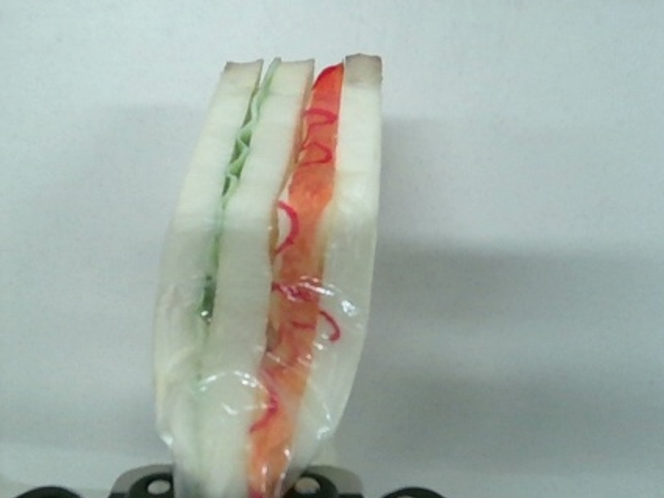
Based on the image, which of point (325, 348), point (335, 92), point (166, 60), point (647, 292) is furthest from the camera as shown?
point (647, 292)

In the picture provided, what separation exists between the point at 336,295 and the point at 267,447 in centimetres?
3.5

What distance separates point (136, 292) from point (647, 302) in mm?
220

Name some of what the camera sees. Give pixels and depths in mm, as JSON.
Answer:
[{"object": "tray", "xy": [574, 174], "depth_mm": 257}, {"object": "sandwich", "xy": [269, 284], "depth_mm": 129}]

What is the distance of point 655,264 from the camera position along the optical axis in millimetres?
265

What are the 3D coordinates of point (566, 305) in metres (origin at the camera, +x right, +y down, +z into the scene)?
(0.100, 0.024, 0.267)

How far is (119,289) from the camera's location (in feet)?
0.845

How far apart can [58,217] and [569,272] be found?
219 mm

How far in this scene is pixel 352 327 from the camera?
0.132 metres

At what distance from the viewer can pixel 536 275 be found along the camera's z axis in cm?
26.4

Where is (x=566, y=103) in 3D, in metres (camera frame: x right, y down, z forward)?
(0.095, -0.059, 0.252)

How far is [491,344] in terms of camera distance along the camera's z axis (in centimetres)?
26.9

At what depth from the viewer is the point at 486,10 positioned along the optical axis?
244mm

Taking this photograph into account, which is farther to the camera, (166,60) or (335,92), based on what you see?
(166,60)

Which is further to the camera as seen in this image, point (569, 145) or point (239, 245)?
point (569, 145)

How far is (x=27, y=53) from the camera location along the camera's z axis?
23.9cm

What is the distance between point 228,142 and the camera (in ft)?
0.508

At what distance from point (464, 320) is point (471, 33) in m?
0.119
